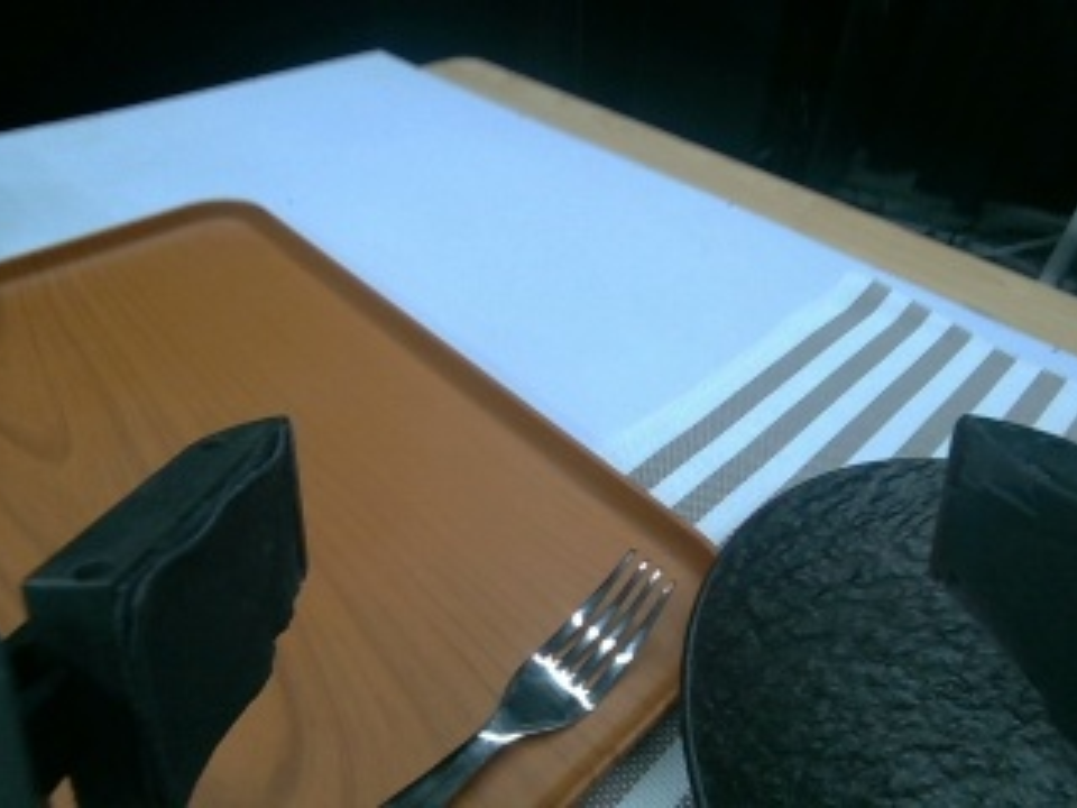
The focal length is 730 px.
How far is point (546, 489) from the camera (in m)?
0.281
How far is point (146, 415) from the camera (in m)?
0.304
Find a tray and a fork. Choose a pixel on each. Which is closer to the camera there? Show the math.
Tray: at (38, 372), depth ~ 32.2 cm
Fork: at (563, 681), depth ~ 22.0 cm
Depths: 22.0 < 32.2
Closer: fork
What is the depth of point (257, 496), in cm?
7.8
